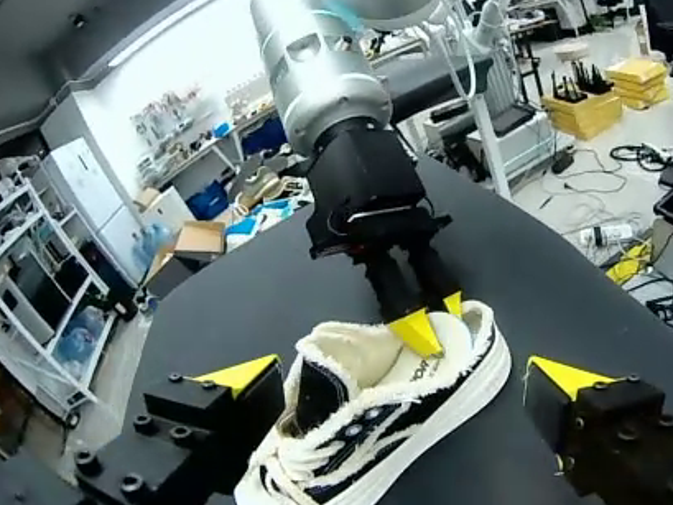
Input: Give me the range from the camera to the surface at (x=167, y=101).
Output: Roughly 393.9cm from the viewpoint.
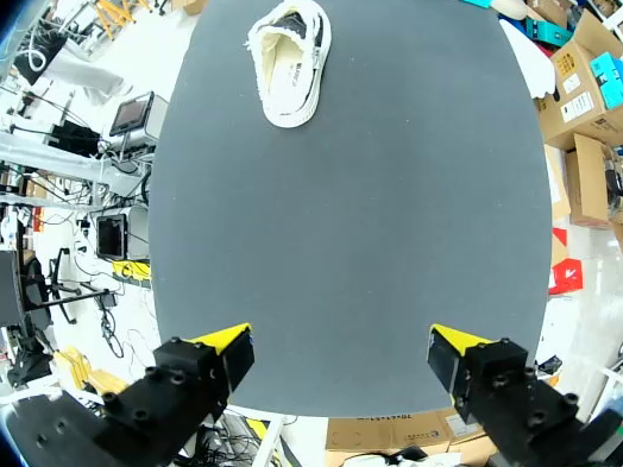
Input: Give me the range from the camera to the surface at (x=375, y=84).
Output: Roughly 32.2cm from the viewpoint.
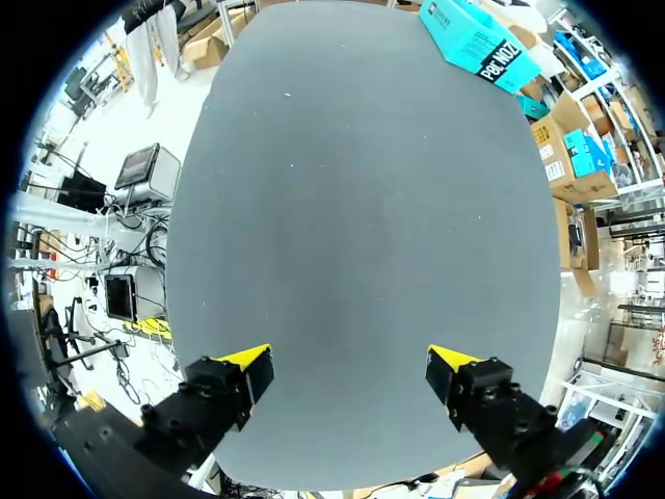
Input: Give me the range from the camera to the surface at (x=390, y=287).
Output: Roughly 24.4cm from the viewpoint.
